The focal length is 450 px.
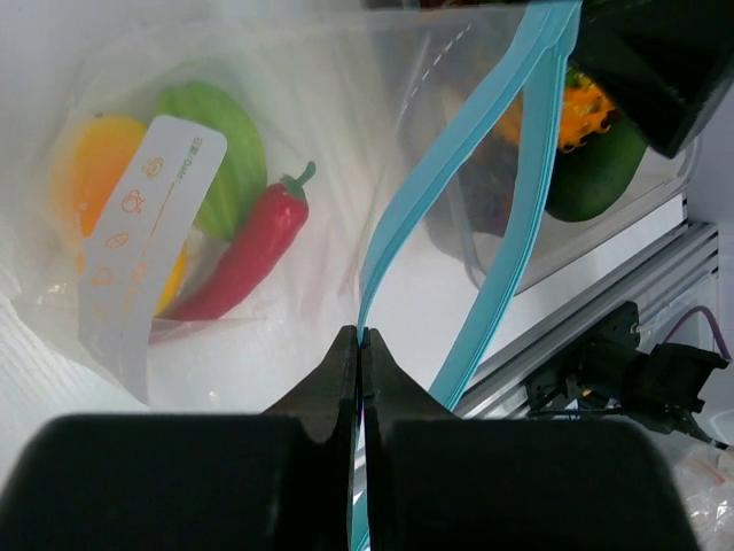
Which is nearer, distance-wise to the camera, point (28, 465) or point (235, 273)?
point (28, 465)

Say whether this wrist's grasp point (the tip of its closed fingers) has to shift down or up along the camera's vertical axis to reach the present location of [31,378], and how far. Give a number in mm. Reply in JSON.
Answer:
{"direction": "down", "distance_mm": 42}

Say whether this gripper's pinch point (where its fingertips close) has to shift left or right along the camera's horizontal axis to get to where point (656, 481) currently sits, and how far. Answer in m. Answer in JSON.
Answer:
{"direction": "right", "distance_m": 0.022}

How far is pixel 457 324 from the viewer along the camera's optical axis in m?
0.439

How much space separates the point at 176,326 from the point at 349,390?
259 millimetres

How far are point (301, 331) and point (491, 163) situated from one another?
0.672 ft

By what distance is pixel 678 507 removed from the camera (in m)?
0.029

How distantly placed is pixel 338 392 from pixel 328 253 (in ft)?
0.898

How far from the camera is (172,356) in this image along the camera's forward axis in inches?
12.40

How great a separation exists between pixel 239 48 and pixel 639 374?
0.484 meters

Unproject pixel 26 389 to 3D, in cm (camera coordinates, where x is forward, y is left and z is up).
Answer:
(27.6, 21.4, -6.9)

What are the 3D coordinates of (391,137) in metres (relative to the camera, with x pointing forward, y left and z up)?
(0.365, -0.019, 0.116)

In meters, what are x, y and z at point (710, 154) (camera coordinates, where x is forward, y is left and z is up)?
(0.605, -0.468, 0.171)

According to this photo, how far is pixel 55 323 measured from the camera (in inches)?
10.89

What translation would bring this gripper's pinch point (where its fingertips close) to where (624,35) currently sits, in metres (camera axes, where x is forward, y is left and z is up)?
(0.028, -0.104, 0.117)

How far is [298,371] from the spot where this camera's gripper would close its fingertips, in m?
0.230

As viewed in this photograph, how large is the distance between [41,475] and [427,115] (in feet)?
1.258

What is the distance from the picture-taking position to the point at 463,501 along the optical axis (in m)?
0.029

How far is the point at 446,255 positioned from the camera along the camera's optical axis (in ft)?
1.366

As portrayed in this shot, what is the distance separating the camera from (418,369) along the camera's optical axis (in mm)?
426

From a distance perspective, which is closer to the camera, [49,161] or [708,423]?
[49,161]

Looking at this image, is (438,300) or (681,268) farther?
(681,268)

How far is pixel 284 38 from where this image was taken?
1.017ft

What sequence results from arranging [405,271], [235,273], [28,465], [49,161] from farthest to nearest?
[405,271], [235,273], [49,161], [28,465]

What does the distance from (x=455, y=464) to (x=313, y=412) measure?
5.1cm

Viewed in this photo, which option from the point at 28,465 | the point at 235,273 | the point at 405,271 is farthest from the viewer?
the point at 405,271

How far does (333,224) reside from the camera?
355mm
